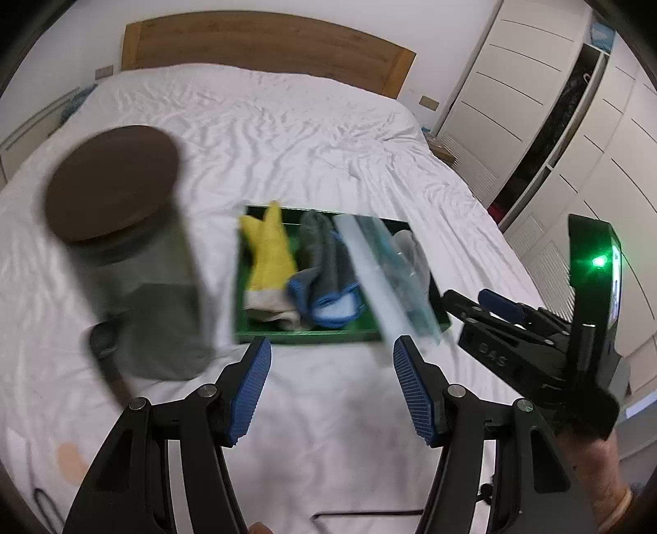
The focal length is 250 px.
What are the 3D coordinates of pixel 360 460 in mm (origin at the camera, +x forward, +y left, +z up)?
(220, -35, -201)

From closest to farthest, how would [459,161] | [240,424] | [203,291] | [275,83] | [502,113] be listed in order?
[240,424] < [203,291] < [275,83] < [502,113] < [459,161]

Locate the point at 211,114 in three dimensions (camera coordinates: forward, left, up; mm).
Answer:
(586, 351, 483)

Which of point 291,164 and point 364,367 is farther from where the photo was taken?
point 291,164

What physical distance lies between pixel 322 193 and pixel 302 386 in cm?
35.0

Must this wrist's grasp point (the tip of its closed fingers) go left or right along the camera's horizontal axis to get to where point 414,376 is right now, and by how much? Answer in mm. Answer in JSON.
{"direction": "right", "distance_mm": 32}

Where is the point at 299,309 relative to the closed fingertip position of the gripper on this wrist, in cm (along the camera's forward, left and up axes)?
(14.3, 3.1, -0.2)

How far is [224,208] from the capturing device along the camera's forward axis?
36.9 cm

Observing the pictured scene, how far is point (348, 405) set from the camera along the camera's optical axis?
25.7 centimetres

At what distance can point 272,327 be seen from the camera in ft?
0.911

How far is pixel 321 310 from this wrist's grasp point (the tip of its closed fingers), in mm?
150

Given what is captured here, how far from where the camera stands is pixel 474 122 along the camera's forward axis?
1196 mm

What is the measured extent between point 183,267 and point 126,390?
0.566ft

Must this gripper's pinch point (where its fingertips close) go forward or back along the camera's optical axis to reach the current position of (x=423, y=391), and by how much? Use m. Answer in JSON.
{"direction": "back", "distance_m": 0.055}

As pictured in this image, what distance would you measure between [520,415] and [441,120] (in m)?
2.023

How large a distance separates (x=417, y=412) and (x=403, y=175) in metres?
0.657

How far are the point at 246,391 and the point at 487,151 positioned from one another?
164.4 centimetres

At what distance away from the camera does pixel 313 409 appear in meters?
0.244

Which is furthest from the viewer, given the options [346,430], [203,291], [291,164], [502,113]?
[502,113]

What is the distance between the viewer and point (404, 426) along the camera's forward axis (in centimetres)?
25.5

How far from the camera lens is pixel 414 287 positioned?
32.4cm

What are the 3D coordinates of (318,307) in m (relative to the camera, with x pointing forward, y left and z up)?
(0.278, 0.011, -0.035)

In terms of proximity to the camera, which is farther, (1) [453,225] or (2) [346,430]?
(1) [453,225]

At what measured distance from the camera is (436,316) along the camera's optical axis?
0.349 meters

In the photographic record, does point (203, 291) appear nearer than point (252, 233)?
Yes

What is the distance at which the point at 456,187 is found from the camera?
0.674m

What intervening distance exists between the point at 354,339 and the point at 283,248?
0.476 feet
